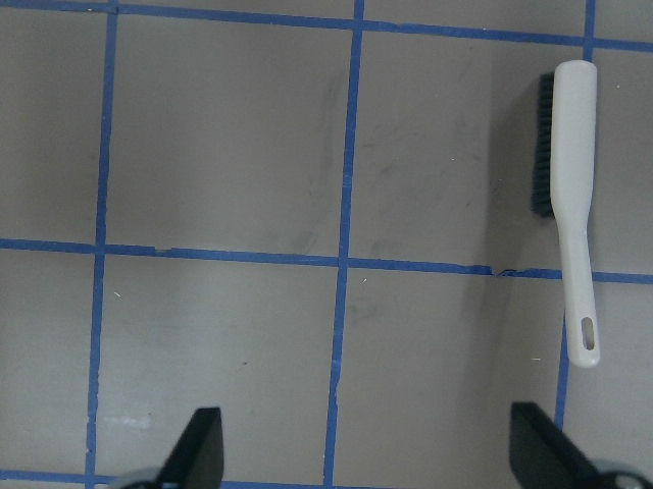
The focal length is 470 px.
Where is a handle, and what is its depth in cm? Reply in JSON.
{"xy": [584, 350], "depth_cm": 40.1}
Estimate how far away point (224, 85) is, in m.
0.472
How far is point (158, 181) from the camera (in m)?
0.473
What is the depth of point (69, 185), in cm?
47.1
